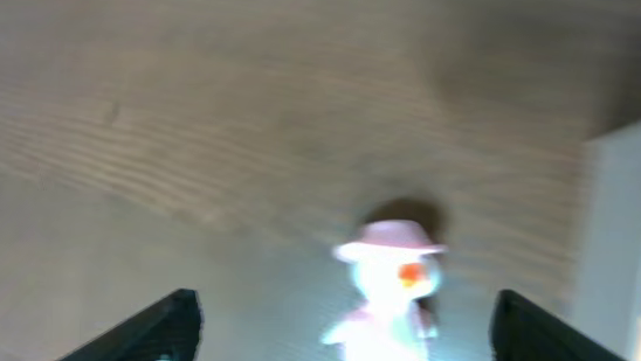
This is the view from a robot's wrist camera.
> So how far away from us is pixel x=549, y=29 in this picture, in cm?
25.1 cm
> What is the distance between pixel x=490, y=208 and pixel x=576, y=255, measured point to point, in cm?
6.1 cm
> Is it the case that pixel x=130, y=6 lies farther from the camera than pixel x=473, y=13?
yes
> the camera and pixel x=490, y=208 more than 10 cm apart?
yes
> how far between pixel x=473, y=13 and pixel x=409, y=318
Answer in cm.
21.8 cm
> In this picture, how far from the camera is pixel x=409, y=318, in cm?
23.7 cm
> I'm wondering how far pixel x=130, y=6 is from pixel x=478, y=309. Answer in cm.
40.5 cm
